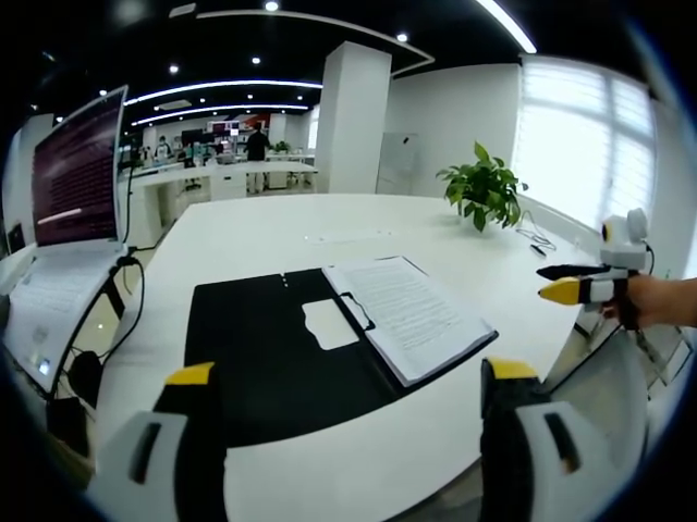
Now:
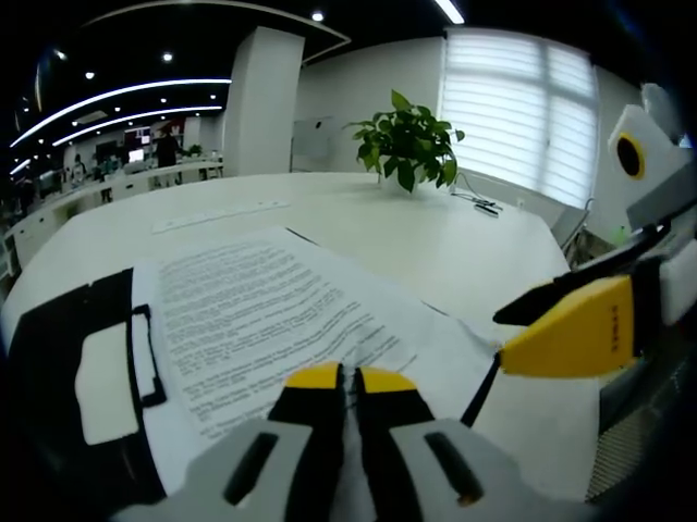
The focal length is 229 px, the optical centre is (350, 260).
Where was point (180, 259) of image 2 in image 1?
[354, 269]
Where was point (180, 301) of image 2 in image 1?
[368, 292]
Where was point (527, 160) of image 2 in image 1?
[589, 198]
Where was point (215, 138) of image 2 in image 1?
[300, 136]
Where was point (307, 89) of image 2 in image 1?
[394, 103]
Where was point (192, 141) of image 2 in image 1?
[278, 137]
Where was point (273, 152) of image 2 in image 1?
[363, 163]
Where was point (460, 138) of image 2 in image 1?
[524, 189]
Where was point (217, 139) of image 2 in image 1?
[303, 137]
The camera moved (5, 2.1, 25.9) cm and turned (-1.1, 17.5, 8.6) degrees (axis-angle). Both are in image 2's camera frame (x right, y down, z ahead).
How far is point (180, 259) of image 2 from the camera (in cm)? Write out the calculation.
Match in image 1: (354, 269)
Lens distortion: too large to triangulate
Depth by eye ≈ 19.5 cm
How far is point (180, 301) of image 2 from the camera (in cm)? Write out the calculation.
Match in image 1: (368, 292)
Lens distortion: too large to triangulate
Depth by eye ≈ 14.2 cm
